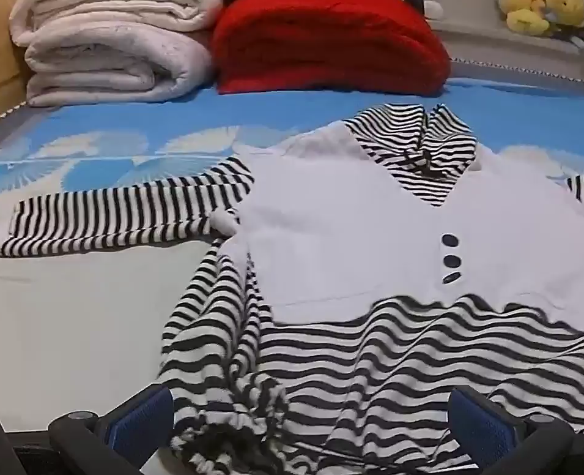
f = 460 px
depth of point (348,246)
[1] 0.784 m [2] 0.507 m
2
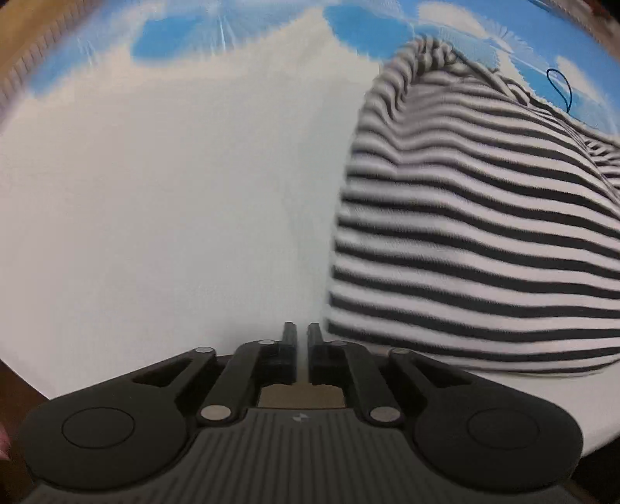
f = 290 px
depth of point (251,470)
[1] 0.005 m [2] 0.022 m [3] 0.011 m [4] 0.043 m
4
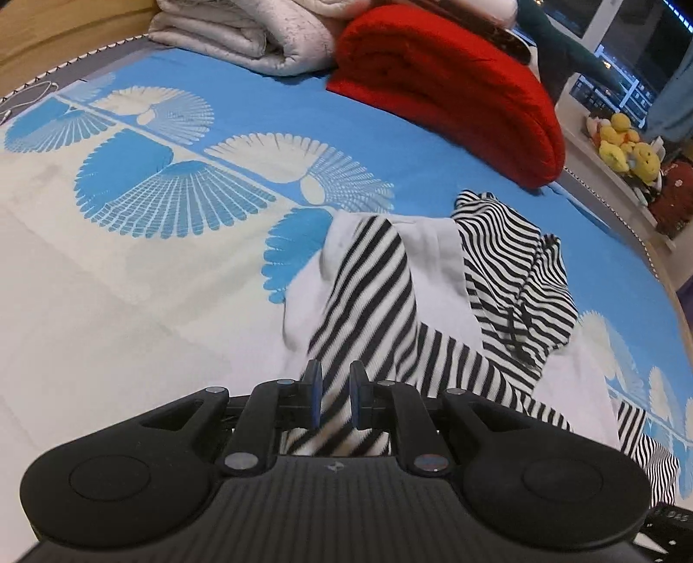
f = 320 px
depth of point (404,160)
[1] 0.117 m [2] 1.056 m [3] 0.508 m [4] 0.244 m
3
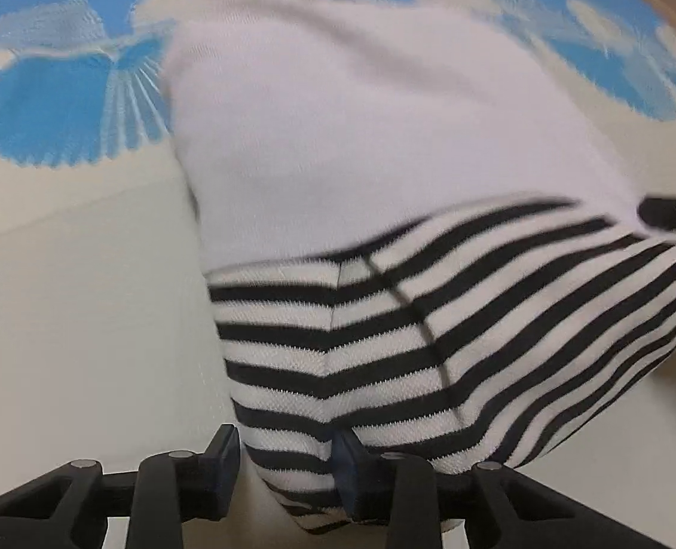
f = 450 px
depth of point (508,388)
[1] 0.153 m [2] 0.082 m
1
